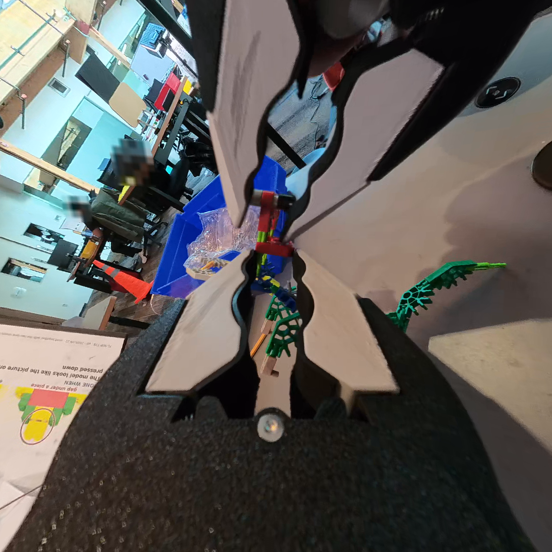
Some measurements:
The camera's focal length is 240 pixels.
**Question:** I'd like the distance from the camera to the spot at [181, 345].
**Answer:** Somewhere near 7.5 centimetres.

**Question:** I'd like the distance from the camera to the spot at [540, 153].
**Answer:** Somewhere near 20.2 centimetres.

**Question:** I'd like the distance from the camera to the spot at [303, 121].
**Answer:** Somewhere near 200.9 centimetres.

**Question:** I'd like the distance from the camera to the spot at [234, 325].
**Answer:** Somewhere near 8.2 centimetres.

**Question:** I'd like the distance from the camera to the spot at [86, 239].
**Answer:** Somewhere near 403.8 centimetres.

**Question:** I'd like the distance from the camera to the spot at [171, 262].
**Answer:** Somewhere near 53.2 centimetres.

